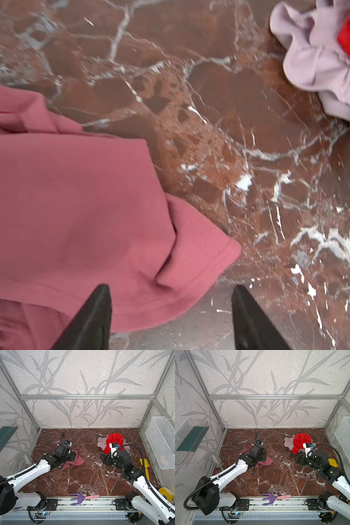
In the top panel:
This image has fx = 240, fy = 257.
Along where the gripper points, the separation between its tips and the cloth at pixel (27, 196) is 8.8 cm.
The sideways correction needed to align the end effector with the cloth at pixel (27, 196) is 10.7 cm left.
